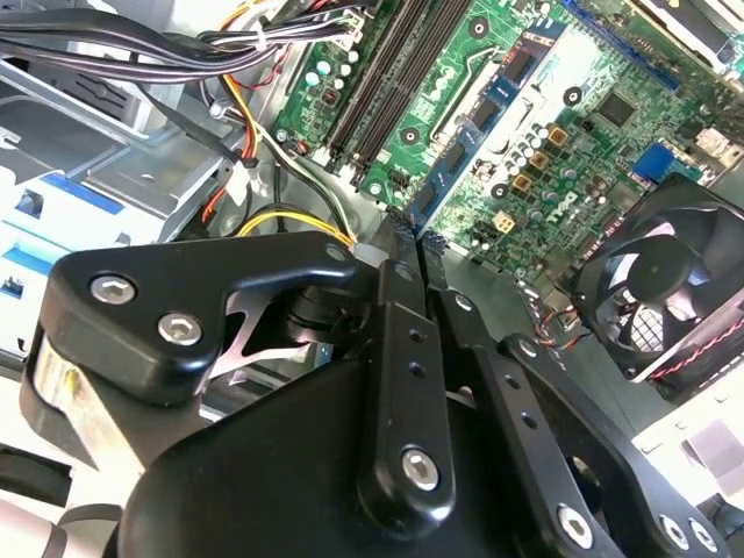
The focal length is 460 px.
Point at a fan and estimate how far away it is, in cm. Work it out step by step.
Location: (670, 266)
Edge pixels: (604, 346), (732, 205)
Size in pixels = √((732 − 604)² + (346 − 205)²) = 190 px
Real size ≈ 9.2 cm
Distance from the camera = focal length × real size ÷ size in pixels = 460 × 9.2 ÷ 190 = 22.3 cm
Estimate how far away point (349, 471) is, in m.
0.066
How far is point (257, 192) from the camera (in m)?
0.335
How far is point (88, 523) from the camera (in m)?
0.377
